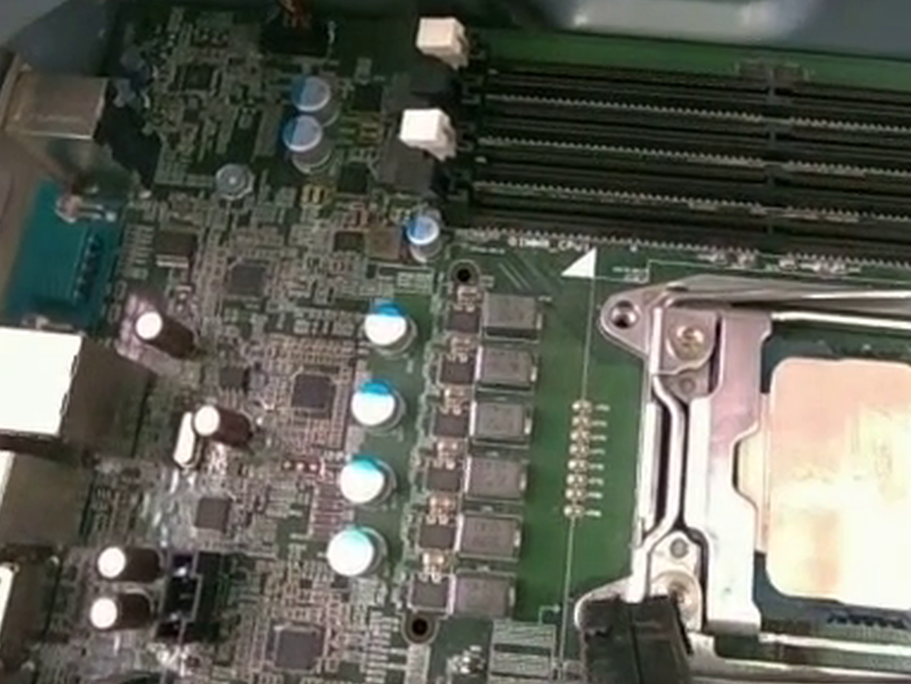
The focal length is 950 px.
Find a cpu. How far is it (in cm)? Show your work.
Position in the image: (871, 473)
Endpoints: (857, 602), (873, 360)
Size in pixels = √((873 - 857)² + (602 - 360)²) = 243 px
Physical size ≈ 4.3 cm
Distance from the camera = focal length · physical size / size in pixels = 950 · 4.3 / 243 = 16.8 cm
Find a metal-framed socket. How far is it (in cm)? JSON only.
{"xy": [678, 454], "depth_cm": 17.3}
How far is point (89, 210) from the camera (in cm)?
18.9
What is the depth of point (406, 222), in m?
0.190
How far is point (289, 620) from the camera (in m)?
0.168
